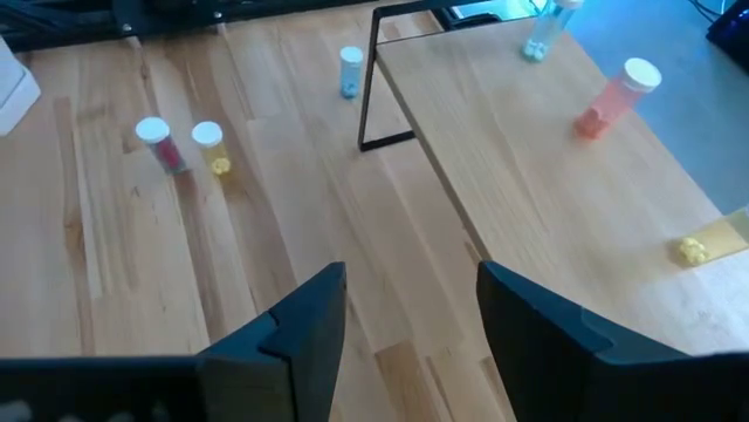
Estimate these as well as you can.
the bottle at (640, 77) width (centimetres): 2
